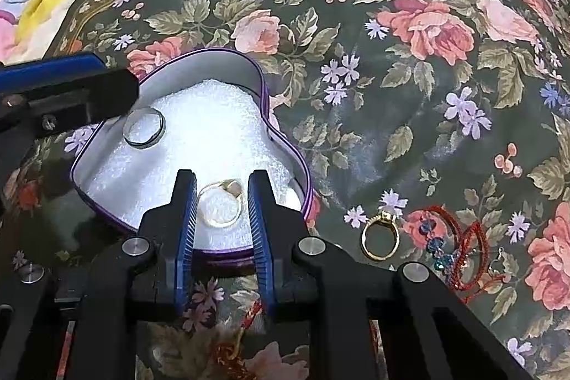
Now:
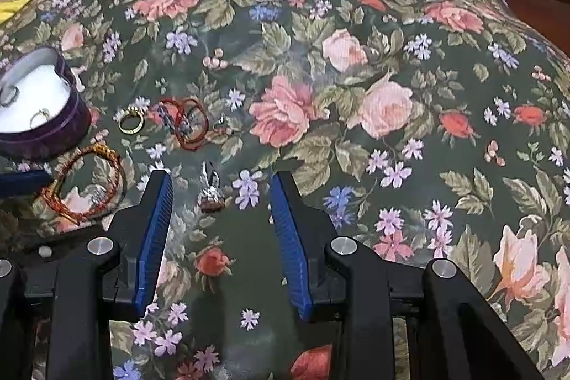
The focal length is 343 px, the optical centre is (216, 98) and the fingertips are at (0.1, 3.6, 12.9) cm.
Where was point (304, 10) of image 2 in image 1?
out of view
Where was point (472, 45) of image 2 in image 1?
out of view
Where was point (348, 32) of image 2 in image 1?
out of view
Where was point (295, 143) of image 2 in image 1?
out of view
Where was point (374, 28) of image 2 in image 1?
out of view
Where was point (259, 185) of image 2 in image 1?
[526, 363]
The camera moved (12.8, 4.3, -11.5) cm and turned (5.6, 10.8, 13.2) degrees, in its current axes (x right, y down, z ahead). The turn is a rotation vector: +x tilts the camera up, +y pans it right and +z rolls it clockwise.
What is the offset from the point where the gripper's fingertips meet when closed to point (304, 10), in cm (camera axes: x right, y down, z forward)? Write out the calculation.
Same point in image 1: out of view, so can't triangulate
Depth ≈ 26.5 cm
Right of the camera ≈ 7.1 cm
Down from the camera ≈ -7.1 cm
Offset = (right, down, depth) − fingertips = (7.1, -7.1, 26.5) − (0.1, 3.6, 12.9) = (7.0, -10.7, 13.6) cm
Between the fingers? no
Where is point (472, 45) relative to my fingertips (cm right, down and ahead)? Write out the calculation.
Same point in image 1: out of view, so can't triangulate
Depth ≈ 19.3 cm
Right of the camera ≈ 18.4 cm
Down from the camera ≈ -3.8 cm
Offset = (right, down, depth) − fingertips = (18.4, -3.8, 19.3) − (0.1, 3.6, 12.9) = (18.3, -7.4, 6.4) cm
Between the fingers? no
